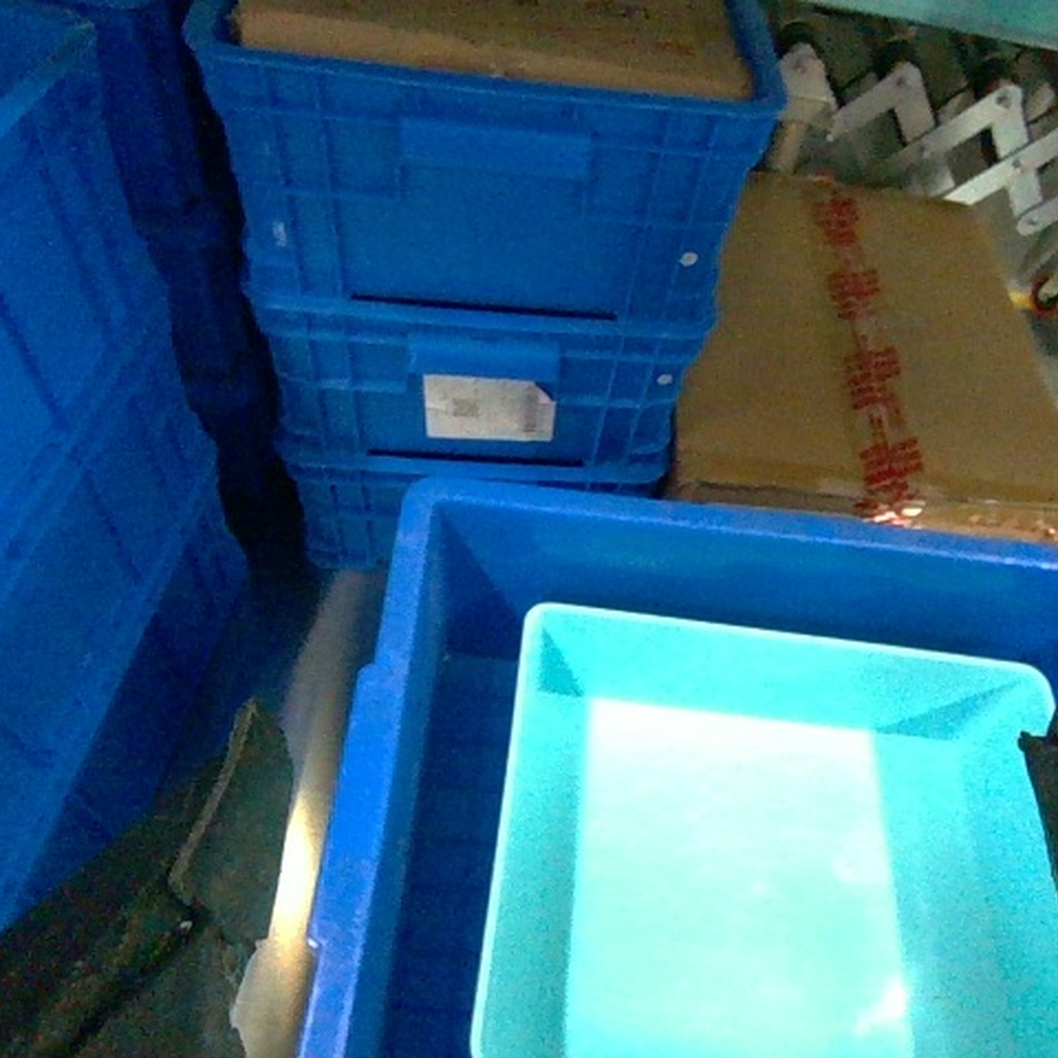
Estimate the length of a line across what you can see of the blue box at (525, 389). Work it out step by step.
Physical size ~ 28.5 cm
Edges: (278, 374), (674, 398)
Apparent size = sqrt((674 - 278)**2 + (398 - 374)**2) = 397 px
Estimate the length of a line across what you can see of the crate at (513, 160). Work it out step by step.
Physical size ~ 29.9 cm
Edges: (232, 160), (757, 160)
Apparent size = 757 - 232 = 525 px
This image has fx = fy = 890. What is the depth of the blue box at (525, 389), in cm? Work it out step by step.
Distance = focal length * physical size / apparent size = 890 * 28.5 / 397 = 63.9 cm
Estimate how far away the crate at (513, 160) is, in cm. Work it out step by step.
Distance = focal length * physical size / apparent size = 890 * 29.9 / 525 = 50.7 cm
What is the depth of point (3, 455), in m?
0.435
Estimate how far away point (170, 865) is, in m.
0.074
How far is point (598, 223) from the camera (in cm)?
54.5
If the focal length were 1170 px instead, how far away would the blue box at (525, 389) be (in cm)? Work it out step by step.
Distance = focal length * physical size / apparent size = 1170 * 28.5 / 397 = 84.0 cm
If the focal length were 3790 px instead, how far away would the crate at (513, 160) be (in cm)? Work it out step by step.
Distance = focal length * physical size / apparent size = 3790 * 29.9 / 525 = 215.8 cm
